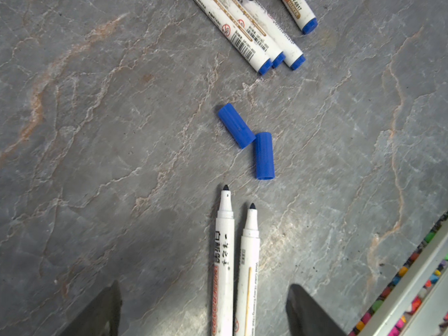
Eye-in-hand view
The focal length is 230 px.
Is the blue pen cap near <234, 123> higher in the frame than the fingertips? yes
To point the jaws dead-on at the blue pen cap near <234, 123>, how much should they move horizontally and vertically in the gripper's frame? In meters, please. right: 0.031 / up: 0.041
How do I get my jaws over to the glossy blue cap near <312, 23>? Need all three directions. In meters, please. right: 0.106 / up: 0.109 / forward: 0.176
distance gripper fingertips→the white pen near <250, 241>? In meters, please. 0.076
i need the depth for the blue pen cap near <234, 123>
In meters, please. 0.174
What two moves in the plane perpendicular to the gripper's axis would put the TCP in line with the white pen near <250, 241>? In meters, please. right: 0.039 / down: 0.025
